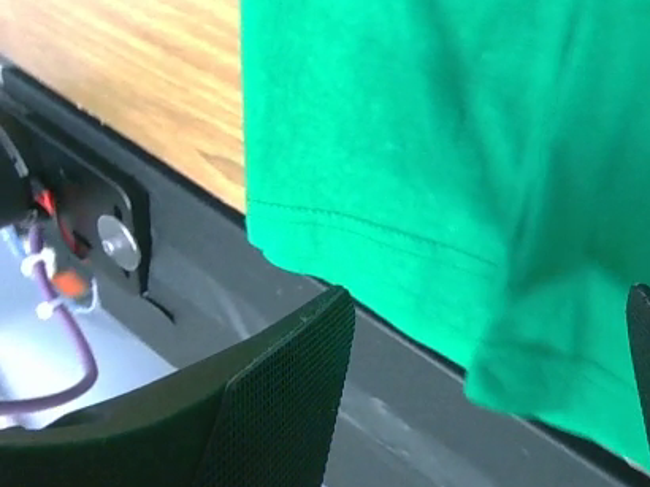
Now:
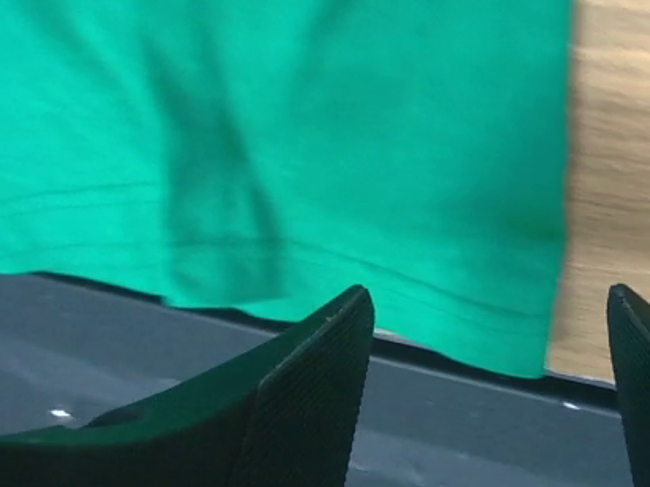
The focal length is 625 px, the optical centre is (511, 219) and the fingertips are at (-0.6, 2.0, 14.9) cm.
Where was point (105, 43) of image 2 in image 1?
[497, 127]
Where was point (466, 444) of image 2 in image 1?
out of view
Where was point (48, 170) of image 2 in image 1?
[366, 200]
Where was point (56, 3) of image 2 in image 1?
[460, 75]
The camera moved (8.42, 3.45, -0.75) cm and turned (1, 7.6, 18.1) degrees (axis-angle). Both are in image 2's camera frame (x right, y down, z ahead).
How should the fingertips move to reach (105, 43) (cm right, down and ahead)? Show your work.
Match in image 1: (497, 127)
Lens distortion: small
With the camera's turn undone = (497, 127) rotated by (-1, -7.6, -18.1) degrees = (388, 159)
Disparity in x = 388 - 105 = 283 px
Pixels from centre = 388 - 511 = -123 px
Depth = (focal length * move right - pixels from centre * move ahead) / disparity = (625 * 8.42 - (-123) * (-0.75)) / 283 = (5262.5 - 92.25) / 283 = 5170.25 / 283 = 18.3 cm
Right of the camera ≈ -12.1 cm
Down from the camera ≈ -5.2 cm
From the fingertips = (right, down, depth) - fingertips = (-12.1, -5.2, 18.3) - (-0.6, 2.0, 14.9) = (-11.5, -7.2, 3.4) cm
Between the fingers? no
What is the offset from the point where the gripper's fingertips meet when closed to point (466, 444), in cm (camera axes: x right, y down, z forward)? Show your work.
Match in image 1: out of view, so can't triangulate
Depth by eye ≈ 23.3 cm
Right of the camera = (x - centre x) * depth / focal length = (466 - 511) * 23.3 / 625 = -1.7 cm
Down from the camera = (y - centre y) * depth / focal length = (444 - 219) * 23.3 / 625 = 8.4 cm
From the fingertips = (right, down, depth) - fingertips = (-1.7, 8.4, 23.3) - (-0.6, 2.0, 14.9) = (-1.1, 6.4, 8.4) cm
Between the fingers? no
